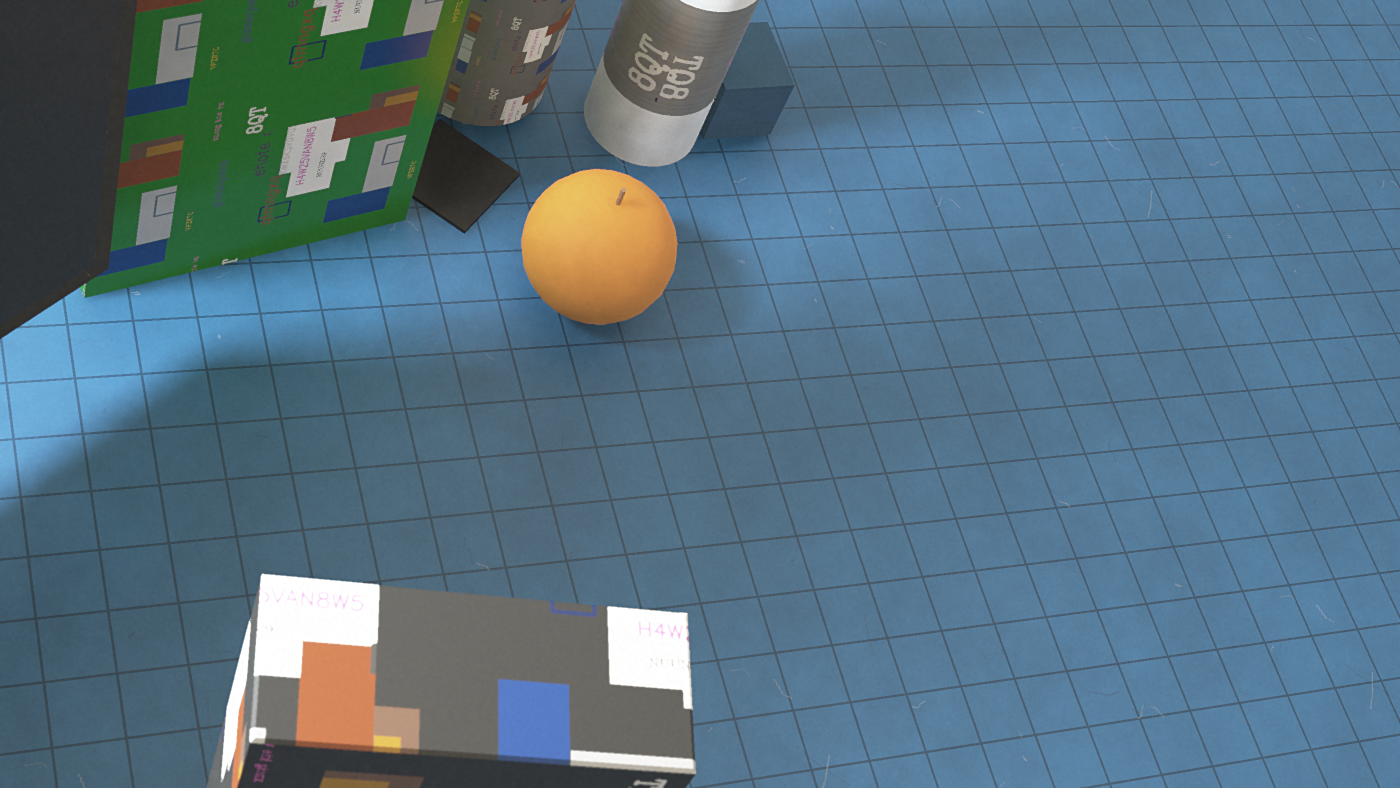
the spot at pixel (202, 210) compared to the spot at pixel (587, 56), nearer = the spot at pixel (202, 210)
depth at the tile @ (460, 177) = 39.7 inches
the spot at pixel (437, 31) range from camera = 34.4 inches
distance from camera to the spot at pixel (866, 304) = 41.1 inches
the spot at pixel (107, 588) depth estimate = 33.2 inches
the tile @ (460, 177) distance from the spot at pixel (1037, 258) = 12.2 inches
